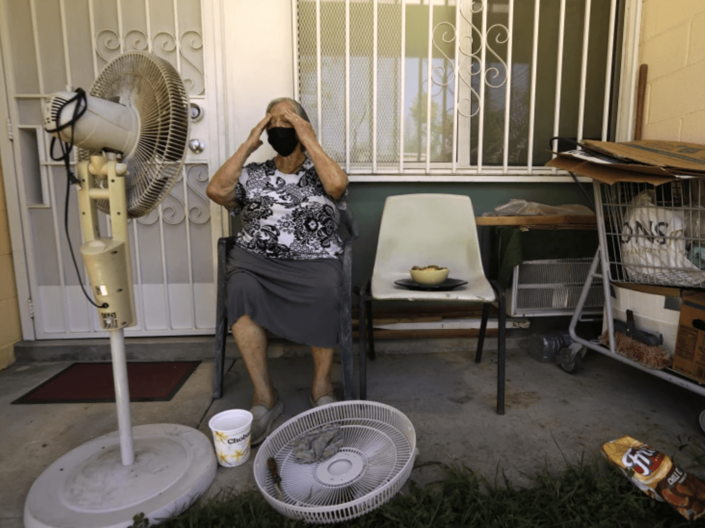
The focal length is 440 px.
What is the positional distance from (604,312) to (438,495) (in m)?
1.22

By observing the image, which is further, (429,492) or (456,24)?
(456,24)

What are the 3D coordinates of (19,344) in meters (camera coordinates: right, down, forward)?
(-1.82, 0.44, 2.47)

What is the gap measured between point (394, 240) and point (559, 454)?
117 centimetres

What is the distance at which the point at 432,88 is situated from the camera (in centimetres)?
241

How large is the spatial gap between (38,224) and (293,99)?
1626mm

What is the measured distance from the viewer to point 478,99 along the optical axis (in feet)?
7.99

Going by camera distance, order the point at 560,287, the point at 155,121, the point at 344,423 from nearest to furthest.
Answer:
the point at 155,121 → the point at 344,423 → the point at 560,287

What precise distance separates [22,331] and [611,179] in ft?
9.92

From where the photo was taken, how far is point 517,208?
2.36 m

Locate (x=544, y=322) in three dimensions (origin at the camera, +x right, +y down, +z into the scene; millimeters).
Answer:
(1152, 351, 2582)

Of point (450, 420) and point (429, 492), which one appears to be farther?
point (450, 420)

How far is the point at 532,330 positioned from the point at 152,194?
7.18 ft

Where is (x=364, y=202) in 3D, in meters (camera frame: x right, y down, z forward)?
(0.07, -0.35, 2.48)

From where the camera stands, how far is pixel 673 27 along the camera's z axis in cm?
215

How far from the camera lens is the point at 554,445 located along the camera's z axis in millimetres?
1556

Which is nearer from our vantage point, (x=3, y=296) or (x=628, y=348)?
(x=628, y=348)

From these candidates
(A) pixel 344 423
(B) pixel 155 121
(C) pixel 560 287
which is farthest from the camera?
(C) pixel 560 287

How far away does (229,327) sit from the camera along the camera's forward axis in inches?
76.1

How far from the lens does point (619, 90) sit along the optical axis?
2.51 metres

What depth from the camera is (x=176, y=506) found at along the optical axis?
1265 mm

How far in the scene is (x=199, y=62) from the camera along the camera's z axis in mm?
2341

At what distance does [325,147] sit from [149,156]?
133cm
